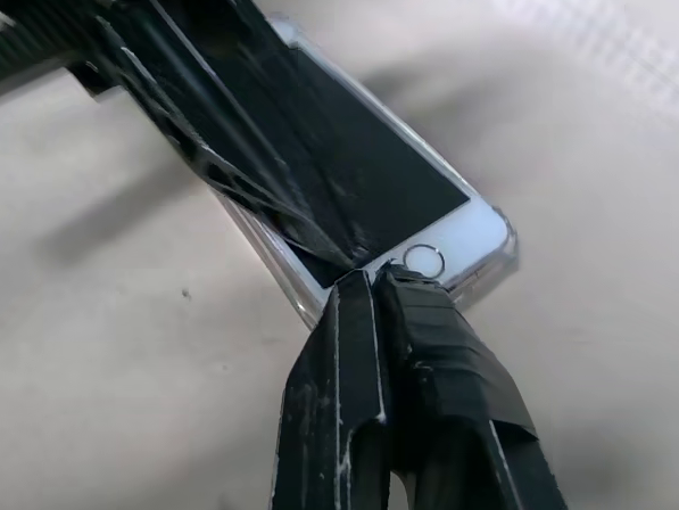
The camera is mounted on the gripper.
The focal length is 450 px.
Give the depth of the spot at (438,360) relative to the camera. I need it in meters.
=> About 0.064 m.
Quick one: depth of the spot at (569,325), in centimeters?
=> Close to 11.3 cm.
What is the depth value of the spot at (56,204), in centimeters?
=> 12.1 cm, roughly.
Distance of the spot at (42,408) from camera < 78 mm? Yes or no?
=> no
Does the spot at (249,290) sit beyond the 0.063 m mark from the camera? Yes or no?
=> yes
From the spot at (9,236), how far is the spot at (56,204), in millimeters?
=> 14 mm or so.
